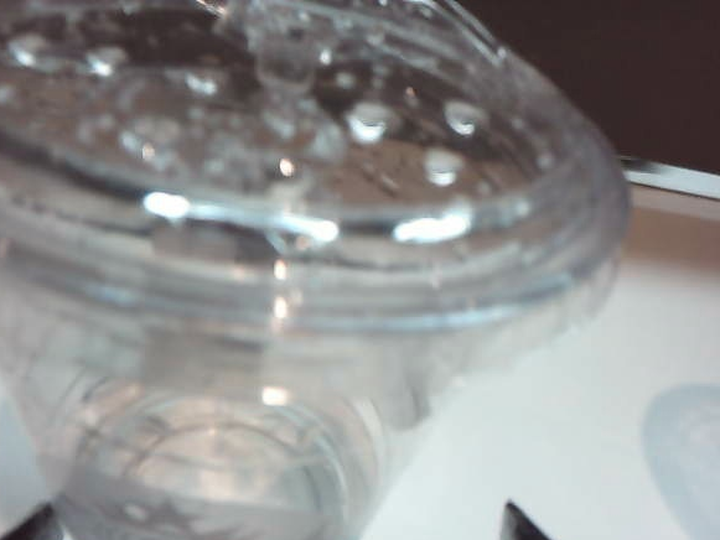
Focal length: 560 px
From fingertips to the coffee cup at <288, 309>, what's the distance in m? Reply in plain English.
Answer: About 0.13 meters.
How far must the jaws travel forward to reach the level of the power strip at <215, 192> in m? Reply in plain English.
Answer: I can't see the power strip here.
